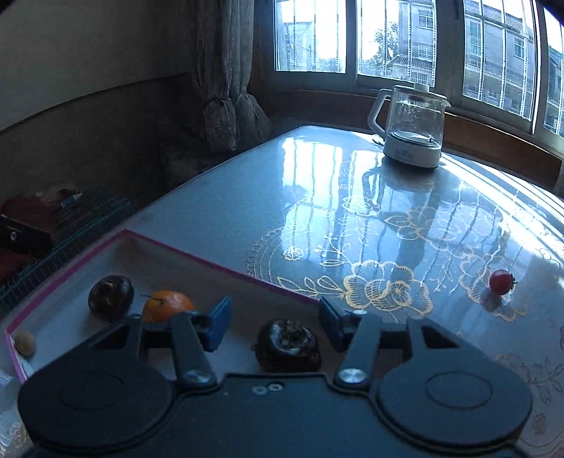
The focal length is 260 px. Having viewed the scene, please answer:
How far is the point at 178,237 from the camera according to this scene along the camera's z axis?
296 millimetres

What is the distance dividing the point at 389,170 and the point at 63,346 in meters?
0.56

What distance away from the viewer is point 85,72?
863 mm

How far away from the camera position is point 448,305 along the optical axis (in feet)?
0.66

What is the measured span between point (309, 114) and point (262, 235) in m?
1.02

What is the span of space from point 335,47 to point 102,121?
1263 mm

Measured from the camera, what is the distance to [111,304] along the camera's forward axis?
180 millimetres

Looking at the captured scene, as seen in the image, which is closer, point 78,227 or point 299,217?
point 299,217

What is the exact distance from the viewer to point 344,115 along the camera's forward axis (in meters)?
1.05

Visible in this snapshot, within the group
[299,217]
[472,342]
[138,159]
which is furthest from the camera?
[138,159]

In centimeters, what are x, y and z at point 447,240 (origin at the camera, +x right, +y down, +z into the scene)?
(21.5, -0.1, 28.1)

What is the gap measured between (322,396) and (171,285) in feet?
0.67

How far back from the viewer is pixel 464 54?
693 mm

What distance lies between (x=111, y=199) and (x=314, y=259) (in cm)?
110.4

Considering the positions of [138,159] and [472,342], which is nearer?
[472,342]

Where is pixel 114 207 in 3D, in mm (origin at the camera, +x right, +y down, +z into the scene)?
(-685, -141, 942)

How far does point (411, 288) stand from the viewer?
8.76 inches

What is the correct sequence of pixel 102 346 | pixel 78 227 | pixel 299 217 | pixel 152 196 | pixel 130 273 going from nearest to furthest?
pixel 102 346 < pixel 130 273 < pixel 299 217 < pixel 78 227 < pixel 152 196

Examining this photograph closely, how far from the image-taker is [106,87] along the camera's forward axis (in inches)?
40.11

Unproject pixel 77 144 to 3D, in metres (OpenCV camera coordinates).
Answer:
(-1.049, -0.509, 1.009)

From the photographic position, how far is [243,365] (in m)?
0.17

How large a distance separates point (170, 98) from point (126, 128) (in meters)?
0.36

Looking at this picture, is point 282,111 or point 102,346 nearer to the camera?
point 102,346
